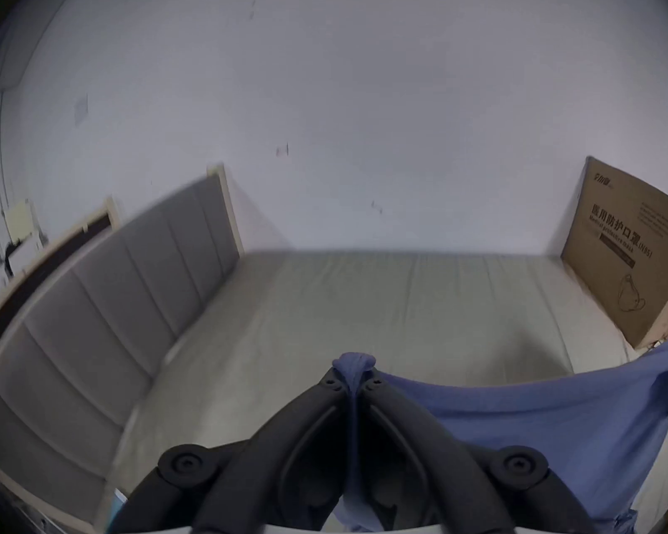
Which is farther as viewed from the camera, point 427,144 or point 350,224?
point 350,224

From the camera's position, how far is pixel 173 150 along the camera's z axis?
79.7 centimetres

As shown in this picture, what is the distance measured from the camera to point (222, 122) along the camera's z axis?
0.72m

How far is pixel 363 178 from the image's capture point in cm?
78.6

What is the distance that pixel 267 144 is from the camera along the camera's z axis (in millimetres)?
759

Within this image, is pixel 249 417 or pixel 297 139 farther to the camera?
pixel 297 139

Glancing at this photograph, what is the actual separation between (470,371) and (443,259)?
18.66 inches

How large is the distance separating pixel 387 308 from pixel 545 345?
46.6 centimetres

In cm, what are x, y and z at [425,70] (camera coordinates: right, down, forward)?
(27.5, -62.3, 53.9)

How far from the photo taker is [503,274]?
712 millimetres

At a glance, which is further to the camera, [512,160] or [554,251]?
[554,251]

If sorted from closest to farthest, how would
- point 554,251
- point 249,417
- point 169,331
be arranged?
point 249,417 → point 169,331 → point 554,251

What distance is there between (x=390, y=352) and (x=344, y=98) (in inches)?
29.86

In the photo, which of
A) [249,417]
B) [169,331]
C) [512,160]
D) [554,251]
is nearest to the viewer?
[249,417]

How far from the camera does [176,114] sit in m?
0.70

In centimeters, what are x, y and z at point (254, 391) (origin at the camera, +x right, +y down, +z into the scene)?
(-17.7, 27.1, 45.7)

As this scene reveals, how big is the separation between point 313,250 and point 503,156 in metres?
0.81

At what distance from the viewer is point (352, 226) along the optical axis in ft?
2.92

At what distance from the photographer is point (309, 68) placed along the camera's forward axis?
592 mm

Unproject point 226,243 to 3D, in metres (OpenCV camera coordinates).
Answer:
(-0.414, -0.089, 0.853)

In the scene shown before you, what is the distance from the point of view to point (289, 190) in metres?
0.85

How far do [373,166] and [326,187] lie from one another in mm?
186

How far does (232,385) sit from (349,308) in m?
0.36
